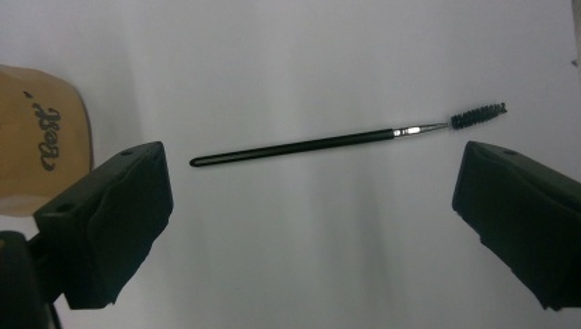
Who's closer to the camera, the spot at (x=278, y=52) or the spot at (x=539, y=169)?
Pretty sure it's the spot at (x=539, y=169).
Estimate the camera's range to the spot at (x=402, y=40). A rough figure will do.
The camera is 6 in from the spot at (x=402, y=40).
Please tell me the depth of the spot at (x=289, y=185) as seen from the camera. A rough figure will do.
Looks like 7 in.
Where along the depth axis is the spot at (x=224, y=265), counting from the camera? A rough figure will do.
I'd say 7 in.
distance from camera to the spot at (x=496, y=40)? A rough figure will do.
It's roughly 6 in from the lens.
